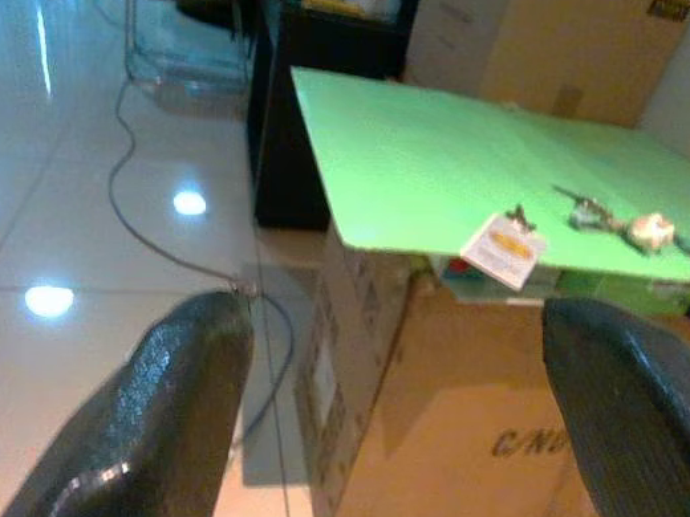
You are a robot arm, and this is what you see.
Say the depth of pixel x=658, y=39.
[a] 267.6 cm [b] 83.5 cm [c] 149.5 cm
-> b
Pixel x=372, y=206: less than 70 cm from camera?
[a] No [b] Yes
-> b
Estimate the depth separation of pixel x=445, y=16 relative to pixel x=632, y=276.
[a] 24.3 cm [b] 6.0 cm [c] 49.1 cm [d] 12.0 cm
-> c
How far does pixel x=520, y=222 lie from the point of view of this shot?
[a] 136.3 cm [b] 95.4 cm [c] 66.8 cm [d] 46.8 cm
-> d
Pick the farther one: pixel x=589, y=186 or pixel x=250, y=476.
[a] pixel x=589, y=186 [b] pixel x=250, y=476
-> b
